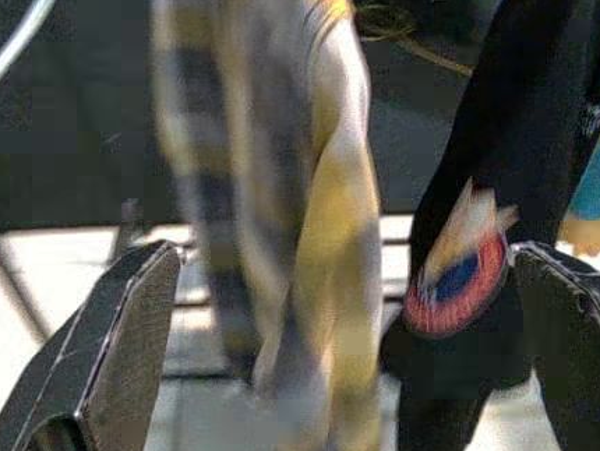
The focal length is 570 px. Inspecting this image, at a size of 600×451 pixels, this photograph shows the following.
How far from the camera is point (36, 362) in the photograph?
0.254ft

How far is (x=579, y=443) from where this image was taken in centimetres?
8.4

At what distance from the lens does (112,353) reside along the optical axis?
0.250 ft

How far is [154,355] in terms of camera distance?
9.4 centimetres

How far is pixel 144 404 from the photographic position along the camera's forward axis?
0.089 metres

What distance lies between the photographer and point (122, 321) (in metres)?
0.082

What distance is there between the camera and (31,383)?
7.4cm

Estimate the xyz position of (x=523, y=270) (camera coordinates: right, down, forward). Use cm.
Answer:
(4.3, 0.8, 10.7)

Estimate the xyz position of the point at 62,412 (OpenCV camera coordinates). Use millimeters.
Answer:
(-28, 22, 68)

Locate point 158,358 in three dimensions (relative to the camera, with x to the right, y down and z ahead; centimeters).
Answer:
(-2.4, 2.2, 9.6)

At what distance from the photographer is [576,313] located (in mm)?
86

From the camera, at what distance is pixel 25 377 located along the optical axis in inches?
2.97
